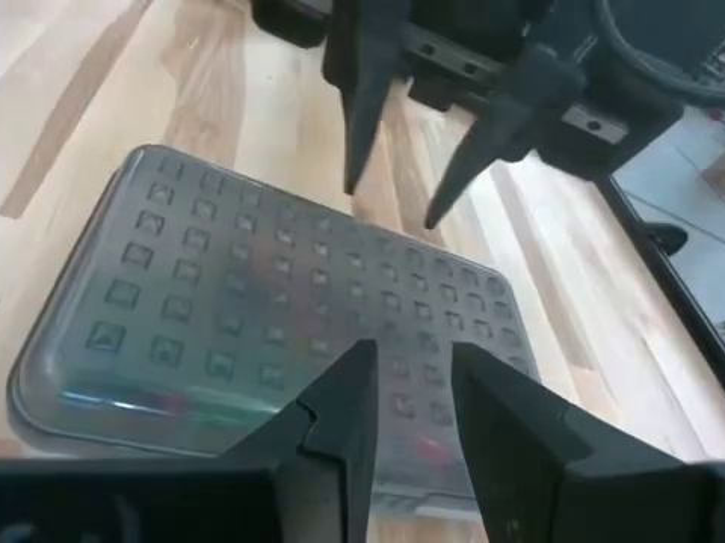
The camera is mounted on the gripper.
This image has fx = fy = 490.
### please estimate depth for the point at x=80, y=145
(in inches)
Around 10.9 in

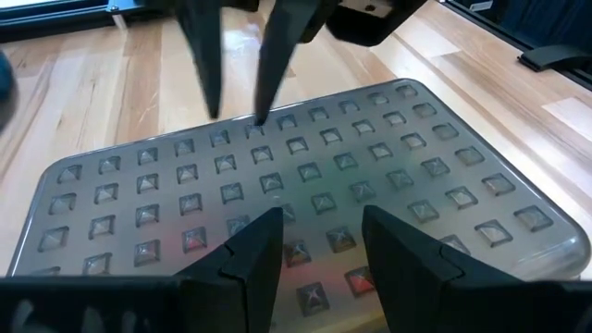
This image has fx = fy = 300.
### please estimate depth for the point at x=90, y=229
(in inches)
Around 5.2 in

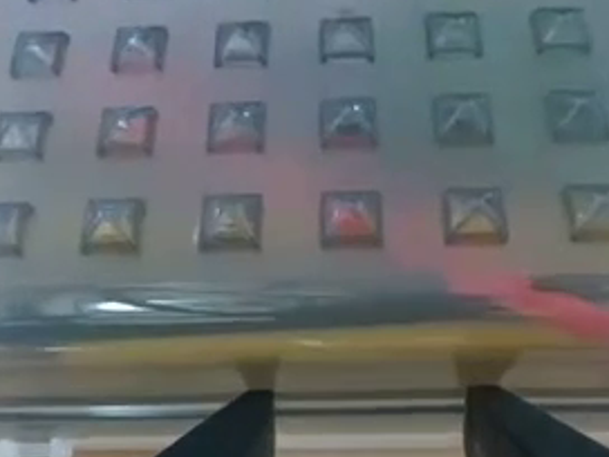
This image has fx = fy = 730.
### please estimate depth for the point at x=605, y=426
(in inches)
Around 4.6 in

